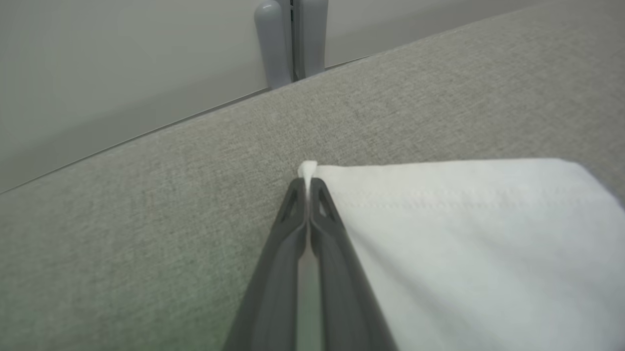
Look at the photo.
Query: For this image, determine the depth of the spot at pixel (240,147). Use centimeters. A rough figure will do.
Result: 12 centimeters
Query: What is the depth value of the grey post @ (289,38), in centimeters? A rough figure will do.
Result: 36 centimeters
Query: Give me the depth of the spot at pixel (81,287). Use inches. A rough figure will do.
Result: 4 inches
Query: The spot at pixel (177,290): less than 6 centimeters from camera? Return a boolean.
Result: False
